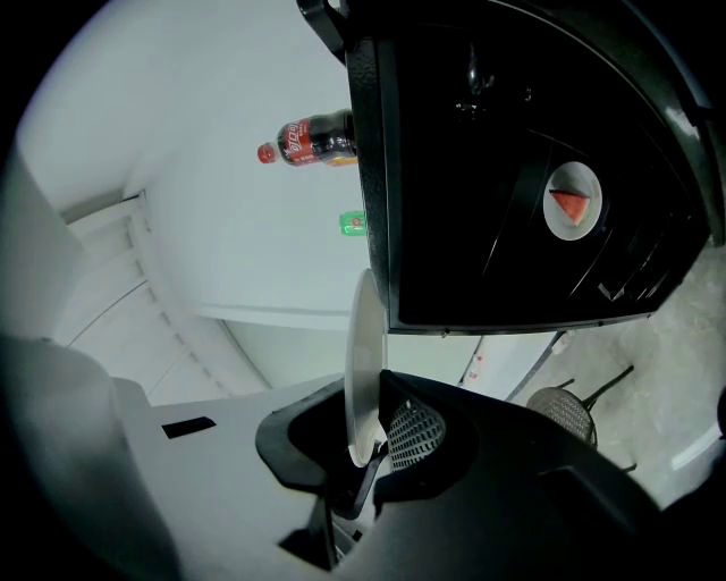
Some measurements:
Input: Next: point (245, 359) or point (481, 386), which is closer to the camera?
Output: point (481, 386)
Input: Next: point (284, 386) or point (335, 132), which is closer to the camera?
Output: point (335, 132)
Input: Next: point (428, 398) or point (242, 190), which is closer to the camera?
Output: point (428, 398)
Input: Quick check: how far is point (245, 359) from point (481, 386)?
Output: ~216.0 cm
Input: If you stretched a string from point (320, 157) straight to point (428, 398), how long would it be?
Output: ~26.2 cm
Input: Give me the depth of point (320, 157).
Output: Depth: 18.0 cm.
Input: What's the as-the-crow-flies distance from point (335, 132) to point (284, 386)?
Output: Straight line: 215.0 cm.
